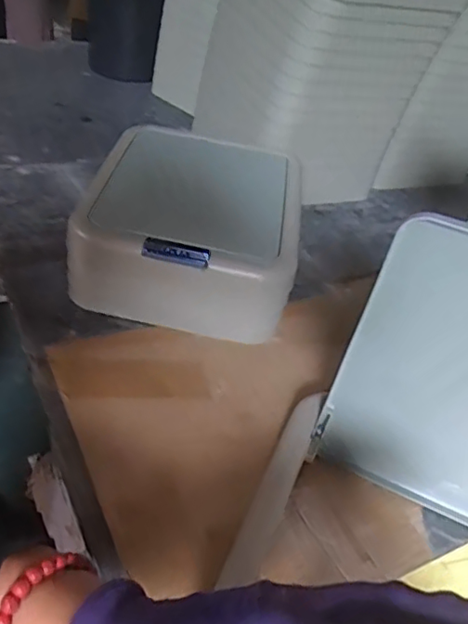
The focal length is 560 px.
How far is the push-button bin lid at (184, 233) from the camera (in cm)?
58.3
